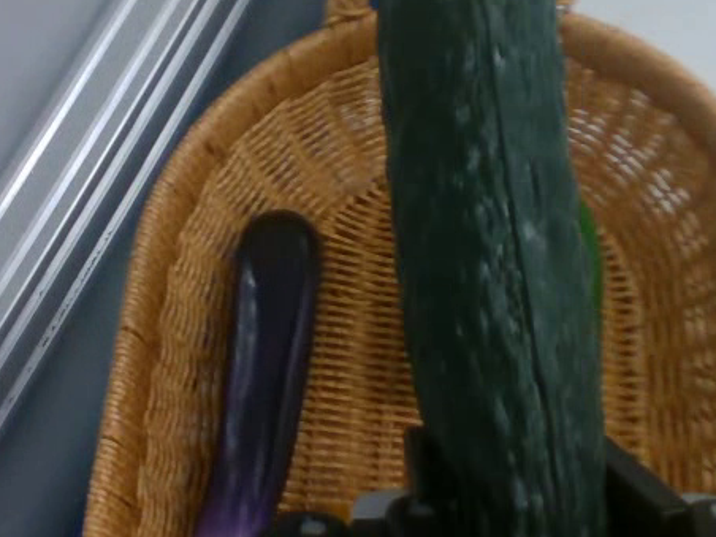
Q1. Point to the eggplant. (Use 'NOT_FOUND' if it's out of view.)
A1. (257, 388)

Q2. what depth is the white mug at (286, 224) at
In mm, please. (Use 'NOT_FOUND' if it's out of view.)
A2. NOT_FOUND

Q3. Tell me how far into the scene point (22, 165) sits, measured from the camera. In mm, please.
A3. 453

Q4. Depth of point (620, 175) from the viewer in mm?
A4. 419

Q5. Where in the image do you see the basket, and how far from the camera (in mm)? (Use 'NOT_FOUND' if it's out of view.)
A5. (702, 165), 387 millimetres

